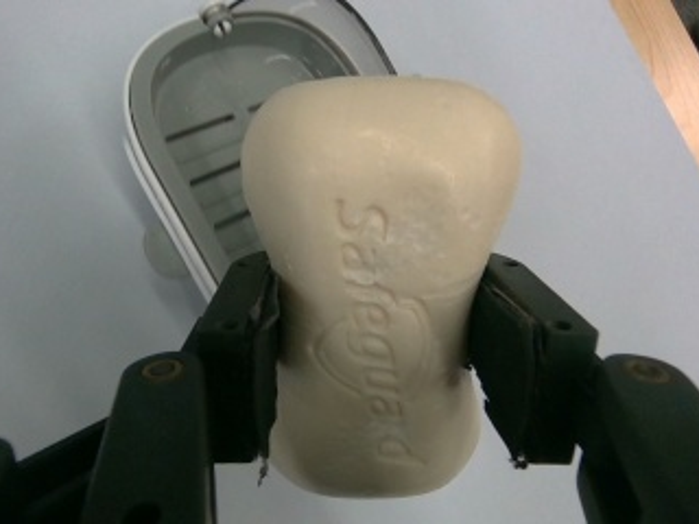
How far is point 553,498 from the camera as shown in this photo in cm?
22.3

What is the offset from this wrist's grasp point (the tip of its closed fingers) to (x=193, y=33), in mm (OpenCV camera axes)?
(-55, -80, 38)

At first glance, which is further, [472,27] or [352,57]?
[472,27]

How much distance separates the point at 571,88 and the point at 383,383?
215mm

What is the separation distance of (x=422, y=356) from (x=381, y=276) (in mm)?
17

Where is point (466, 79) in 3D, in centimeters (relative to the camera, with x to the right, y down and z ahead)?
(5.5, -8.6, 22.6)

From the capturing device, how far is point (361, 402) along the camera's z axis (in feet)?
0.286

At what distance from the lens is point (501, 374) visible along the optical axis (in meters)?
0.082

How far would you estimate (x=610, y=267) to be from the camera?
0.782 feet

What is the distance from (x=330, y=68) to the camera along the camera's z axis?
0.580 ft

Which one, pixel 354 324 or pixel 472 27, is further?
pixel 472 27

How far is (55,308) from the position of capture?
0.177 metres

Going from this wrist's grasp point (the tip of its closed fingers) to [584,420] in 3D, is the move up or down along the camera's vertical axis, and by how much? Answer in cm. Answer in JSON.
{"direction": "down", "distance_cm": 1.8}

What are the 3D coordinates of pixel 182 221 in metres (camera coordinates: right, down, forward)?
(-0.050, -0.012, 0.139)

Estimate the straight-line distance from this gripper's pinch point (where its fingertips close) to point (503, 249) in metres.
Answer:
0.131

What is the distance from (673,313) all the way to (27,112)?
12.17 inches

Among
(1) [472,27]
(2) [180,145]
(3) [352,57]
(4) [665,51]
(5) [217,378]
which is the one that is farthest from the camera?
(4) [665,51]

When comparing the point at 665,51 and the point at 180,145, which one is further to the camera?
the point at 665,51

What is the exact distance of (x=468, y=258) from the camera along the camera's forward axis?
0.082 meters

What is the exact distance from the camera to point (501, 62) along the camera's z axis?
0.231 m

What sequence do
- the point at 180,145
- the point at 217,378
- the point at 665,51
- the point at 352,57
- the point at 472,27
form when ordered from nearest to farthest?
the point at 217,378, the point at 180,145, the point at 352,57, the point at 472,27, the point at 665,51

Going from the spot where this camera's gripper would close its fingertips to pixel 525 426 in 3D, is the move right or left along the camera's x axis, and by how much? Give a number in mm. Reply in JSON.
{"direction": "right", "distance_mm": 23}

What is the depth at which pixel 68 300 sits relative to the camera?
178 mm

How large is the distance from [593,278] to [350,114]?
0.203 m

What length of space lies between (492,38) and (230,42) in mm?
134

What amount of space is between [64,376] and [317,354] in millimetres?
140

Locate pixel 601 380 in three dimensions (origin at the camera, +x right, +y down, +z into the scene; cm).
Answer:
(3.6, 1.7, 6.8)
